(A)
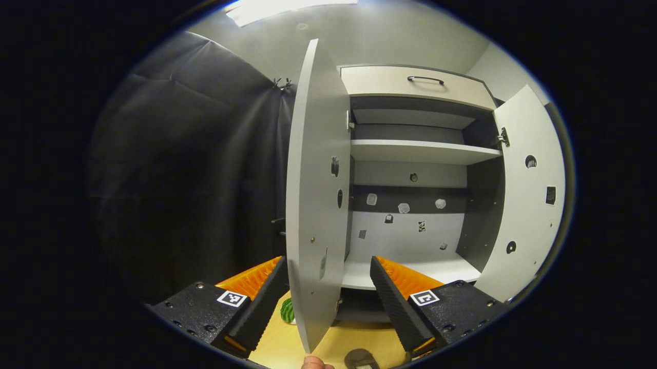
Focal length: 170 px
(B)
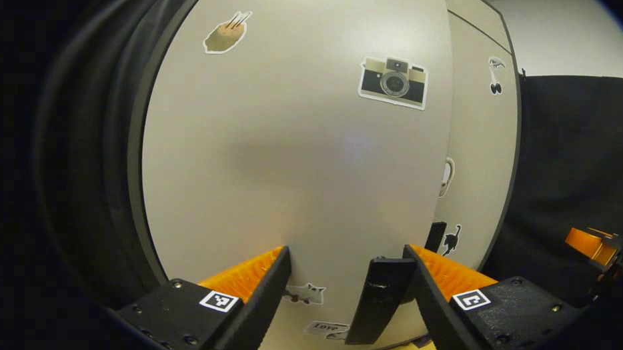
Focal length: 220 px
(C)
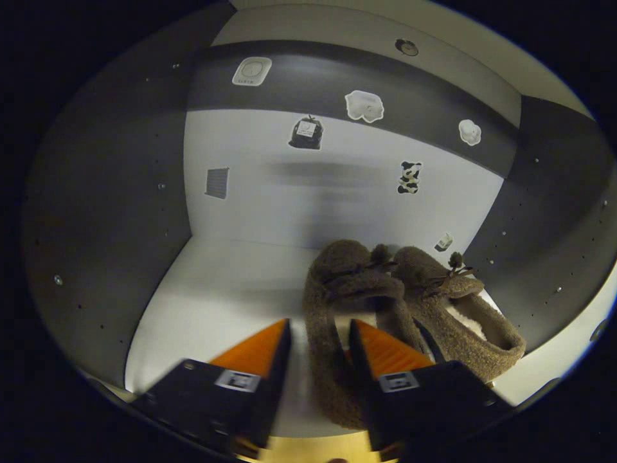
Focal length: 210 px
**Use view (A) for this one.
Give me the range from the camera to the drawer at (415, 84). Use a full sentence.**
The drawer at (415, 84) lies at roughly 13.4 in from the camera.

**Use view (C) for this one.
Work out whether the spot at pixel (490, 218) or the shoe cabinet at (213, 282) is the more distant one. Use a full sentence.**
Looking at the spot at pixel (490, 218) and the shoe cabinet at (213, 282), the one further back is the spot at pixel (490, 218).

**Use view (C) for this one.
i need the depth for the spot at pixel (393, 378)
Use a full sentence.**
The z-distance from the camera to the spot at pixel (393, 378) is 2.3 in.

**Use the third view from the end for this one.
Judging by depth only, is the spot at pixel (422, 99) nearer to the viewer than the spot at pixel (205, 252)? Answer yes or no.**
Yes.

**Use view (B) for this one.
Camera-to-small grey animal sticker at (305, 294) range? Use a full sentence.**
The camera sees the small grey animal sticker at (305, 294) at a depth of 5.6 in.

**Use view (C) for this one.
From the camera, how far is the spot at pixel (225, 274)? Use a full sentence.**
The spot at pixel (225, 274) has a depth from the camera of 9.1 in.

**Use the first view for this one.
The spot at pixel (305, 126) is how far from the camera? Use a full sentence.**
In camera coordinates, the spot at pixel (305, 126) has a depth of 6.5 in.

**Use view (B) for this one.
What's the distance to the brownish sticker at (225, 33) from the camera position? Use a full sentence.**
The z-distance from the camera to the brownish sticker at (225, 33) is 4.1 in.

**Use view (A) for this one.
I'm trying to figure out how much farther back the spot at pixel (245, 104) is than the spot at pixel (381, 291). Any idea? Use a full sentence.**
Relative to the spot at pixel (381, 291), the spot at pixel (245, 104) is further back by 23.7 in.

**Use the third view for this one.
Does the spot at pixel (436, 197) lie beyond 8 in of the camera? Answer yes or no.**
Yes.

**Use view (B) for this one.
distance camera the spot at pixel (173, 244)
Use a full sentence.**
The spot at pixel (173, 244) is at a depth of 5.2 in.

